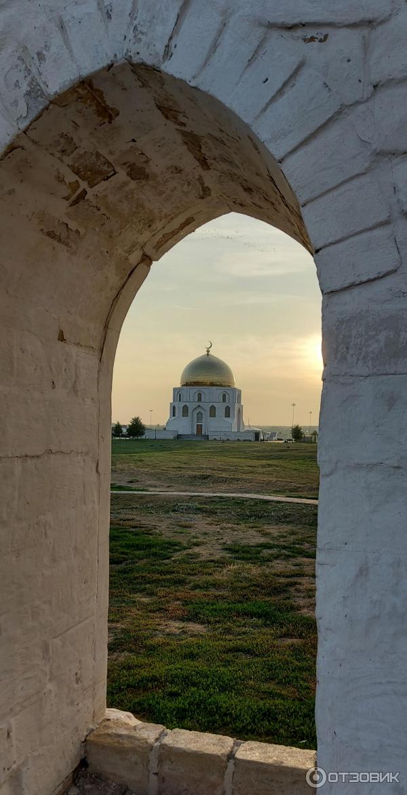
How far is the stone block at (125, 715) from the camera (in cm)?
327.5
